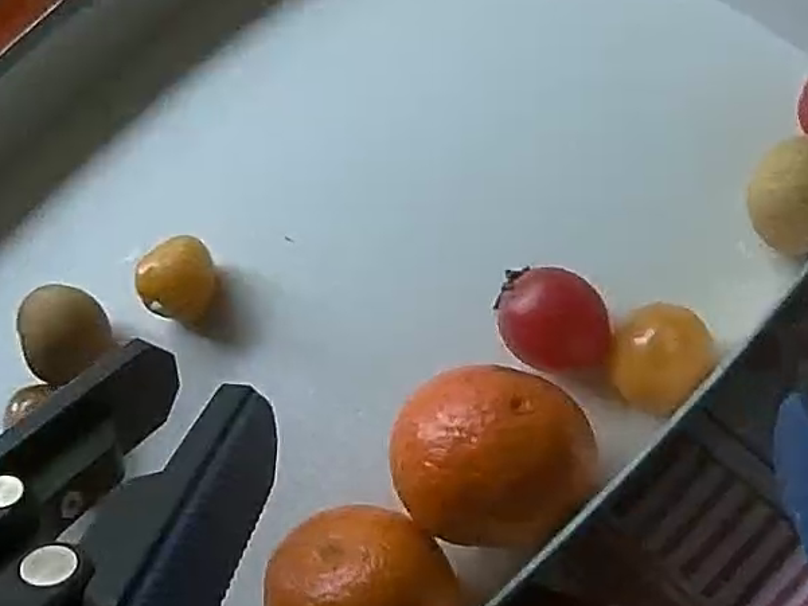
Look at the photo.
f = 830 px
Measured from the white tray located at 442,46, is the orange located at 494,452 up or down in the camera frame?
Down
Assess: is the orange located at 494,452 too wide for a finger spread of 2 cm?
Yes
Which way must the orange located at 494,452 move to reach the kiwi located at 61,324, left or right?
Left
